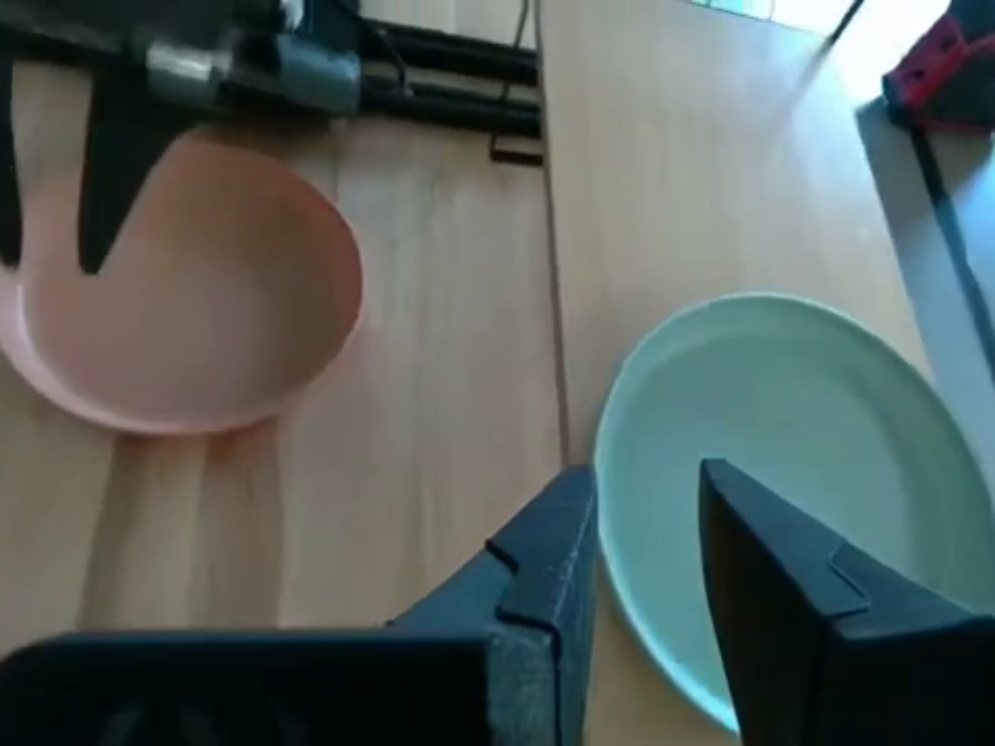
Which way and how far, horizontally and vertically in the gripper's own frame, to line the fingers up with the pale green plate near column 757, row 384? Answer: It's 64 mm to the right and 55 mm down.
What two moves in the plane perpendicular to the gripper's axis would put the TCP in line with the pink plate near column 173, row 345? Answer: The alignment correction needed for the pink plate near column 173, row 345 in the gripper's own frame is 247 mm to the left and 62 mm down.
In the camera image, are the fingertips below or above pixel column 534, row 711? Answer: In the camera image, the fingertips are above pixel column 534, row 711.
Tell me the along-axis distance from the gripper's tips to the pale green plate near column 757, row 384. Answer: The pale green plate near column 757, row 384 is 185 mm ahead.
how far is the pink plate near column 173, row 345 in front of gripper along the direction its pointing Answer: I'd say 263 mm.
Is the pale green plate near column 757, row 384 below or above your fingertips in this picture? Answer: In the picture, the pale green plate near column 757, row 384 is above the fingertips.
